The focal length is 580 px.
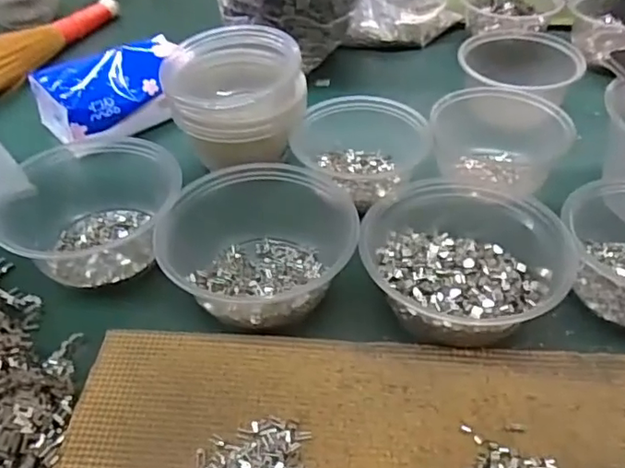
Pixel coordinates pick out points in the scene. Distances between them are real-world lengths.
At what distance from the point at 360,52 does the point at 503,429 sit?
0.486m

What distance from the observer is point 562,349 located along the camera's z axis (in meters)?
0.386

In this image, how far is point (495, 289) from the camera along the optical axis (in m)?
0.382

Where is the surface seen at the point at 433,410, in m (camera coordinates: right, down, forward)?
(0.073, 0.107, 0.353)

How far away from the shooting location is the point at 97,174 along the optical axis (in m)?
0.563

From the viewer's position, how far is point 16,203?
486 mm

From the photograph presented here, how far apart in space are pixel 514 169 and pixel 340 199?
199mm

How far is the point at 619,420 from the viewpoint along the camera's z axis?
34.2cm

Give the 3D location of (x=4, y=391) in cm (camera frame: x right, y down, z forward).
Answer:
(-17.7, 9.1, 33.5)

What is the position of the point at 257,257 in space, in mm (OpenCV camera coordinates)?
(-43, 18, 456)

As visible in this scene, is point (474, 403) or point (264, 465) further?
point (474, 403)

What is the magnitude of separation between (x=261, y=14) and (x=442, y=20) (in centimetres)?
23.4

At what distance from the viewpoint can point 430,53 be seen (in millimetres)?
708

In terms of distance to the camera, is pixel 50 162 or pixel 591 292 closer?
pixel 591 292

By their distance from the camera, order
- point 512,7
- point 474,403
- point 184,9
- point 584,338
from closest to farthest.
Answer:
1. point 474,403
2. point 584,338
3. point 512,7
4. point 184,9

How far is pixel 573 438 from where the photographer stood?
33.6cm

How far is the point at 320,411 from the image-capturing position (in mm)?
352

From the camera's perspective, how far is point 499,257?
0.421 meters

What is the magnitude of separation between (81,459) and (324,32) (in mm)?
478

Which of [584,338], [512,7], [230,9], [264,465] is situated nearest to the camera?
[264,465]

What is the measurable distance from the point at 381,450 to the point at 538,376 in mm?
113

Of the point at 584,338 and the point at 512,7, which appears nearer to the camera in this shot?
the point at 584,338

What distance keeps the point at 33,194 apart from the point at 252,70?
0.219 m
